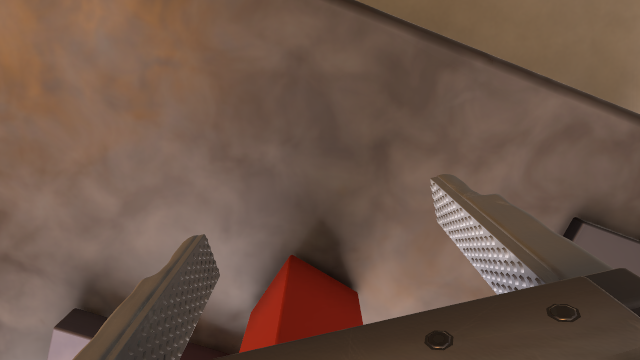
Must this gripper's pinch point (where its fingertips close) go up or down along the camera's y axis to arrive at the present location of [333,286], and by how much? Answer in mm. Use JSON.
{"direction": "down", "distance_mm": 52}

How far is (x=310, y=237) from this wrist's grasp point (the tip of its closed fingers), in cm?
9.1

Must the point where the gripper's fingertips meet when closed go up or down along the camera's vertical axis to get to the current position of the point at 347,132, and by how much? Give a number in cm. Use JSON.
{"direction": "up", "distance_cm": 5.5}

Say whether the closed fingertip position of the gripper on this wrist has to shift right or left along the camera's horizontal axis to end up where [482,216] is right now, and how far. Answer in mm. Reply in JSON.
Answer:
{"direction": "right", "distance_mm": 54}

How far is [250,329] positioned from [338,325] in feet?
0.211

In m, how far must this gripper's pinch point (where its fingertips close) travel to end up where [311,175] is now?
0.081

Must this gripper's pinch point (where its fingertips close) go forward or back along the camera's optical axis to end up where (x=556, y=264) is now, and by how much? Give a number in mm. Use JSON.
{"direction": "back", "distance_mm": 93}

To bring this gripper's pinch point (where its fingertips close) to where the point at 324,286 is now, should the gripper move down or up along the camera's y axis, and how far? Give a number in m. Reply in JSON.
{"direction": "down", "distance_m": 0.050}

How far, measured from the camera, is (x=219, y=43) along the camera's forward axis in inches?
9.37

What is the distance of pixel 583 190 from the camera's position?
263mm

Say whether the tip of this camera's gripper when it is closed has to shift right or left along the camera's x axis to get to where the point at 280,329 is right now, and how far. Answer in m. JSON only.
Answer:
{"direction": "left", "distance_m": 0.021}

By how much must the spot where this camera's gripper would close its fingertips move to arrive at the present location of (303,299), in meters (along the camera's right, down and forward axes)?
(-0.011, 0.049, 0.046)

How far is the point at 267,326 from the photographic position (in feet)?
0.709

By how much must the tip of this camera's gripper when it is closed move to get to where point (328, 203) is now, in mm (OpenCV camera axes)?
(5, -7, 82)

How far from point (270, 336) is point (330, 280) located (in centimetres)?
8.4

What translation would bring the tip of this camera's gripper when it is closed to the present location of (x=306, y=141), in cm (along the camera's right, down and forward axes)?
(-1.0, -5.0, 7.0)

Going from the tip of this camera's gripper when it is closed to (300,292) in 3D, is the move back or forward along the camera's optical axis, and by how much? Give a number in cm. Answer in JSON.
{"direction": "forward", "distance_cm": 5.1}

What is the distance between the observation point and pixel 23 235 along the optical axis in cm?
27.3

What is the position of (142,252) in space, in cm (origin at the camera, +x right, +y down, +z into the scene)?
(-13.0, 5.3, 27.6)

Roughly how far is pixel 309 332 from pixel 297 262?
6.9 cm
